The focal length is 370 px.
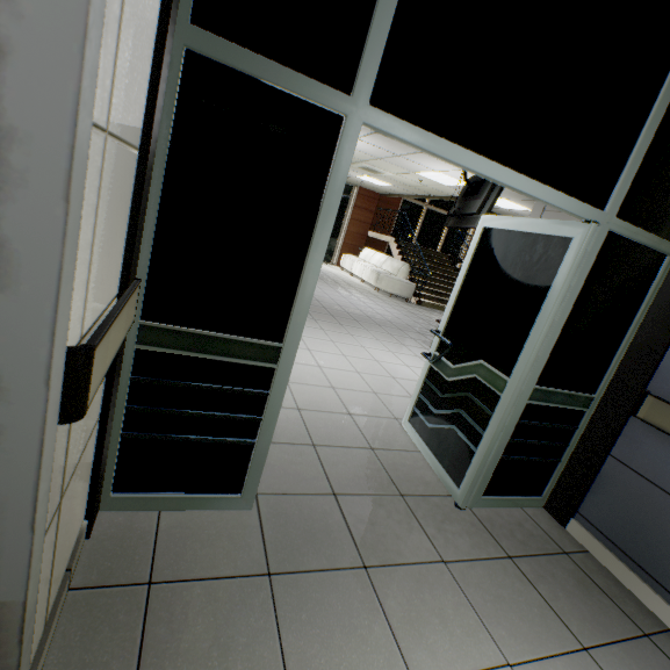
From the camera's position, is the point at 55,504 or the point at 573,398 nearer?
the point at 55,504

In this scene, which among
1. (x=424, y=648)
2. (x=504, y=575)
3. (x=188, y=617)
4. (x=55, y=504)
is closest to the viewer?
(x=55, y=504)

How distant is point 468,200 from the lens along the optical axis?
5.24 meters

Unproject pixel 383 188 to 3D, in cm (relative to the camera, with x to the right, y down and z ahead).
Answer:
(176, -530, 1331)

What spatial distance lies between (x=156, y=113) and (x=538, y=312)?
7.32 feet

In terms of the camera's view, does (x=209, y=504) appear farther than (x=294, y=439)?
No

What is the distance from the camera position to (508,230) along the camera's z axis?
8.84ft

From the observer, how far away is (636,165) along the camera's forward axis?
2.03 meters

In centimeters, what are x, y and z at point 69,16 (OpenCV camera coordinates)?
(-37, -44, 50)

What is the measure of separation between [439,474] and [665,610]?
1381 mm

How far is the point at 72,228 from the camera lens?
61cm

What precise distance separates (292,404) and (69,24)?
296 cm

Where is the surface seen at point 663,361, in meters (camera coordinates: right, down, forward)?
(2.08, 0.17, 2.38)

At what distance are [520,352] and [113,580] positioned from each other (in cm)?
241

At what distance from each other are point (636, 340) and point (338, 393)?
2.42 metres

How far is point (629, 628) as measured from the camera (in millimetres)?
2071

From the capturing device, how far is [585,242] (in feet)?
6.85

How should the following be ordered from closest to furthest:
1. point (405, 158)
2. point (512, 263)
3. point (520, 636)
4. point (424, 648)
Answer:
point (424, 648)
point (520, 636)
point (512, 263)
point (405, 158)

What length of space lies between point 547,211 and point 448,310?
6197mm

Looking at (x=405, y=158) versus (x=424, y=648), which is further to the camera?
(x=405, y=158)

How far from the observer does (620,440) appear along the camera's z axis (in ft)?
8.32

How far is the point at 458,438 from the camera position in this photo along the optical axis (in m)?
2.77

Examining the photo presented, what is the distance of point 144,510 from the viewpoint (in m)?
1.84
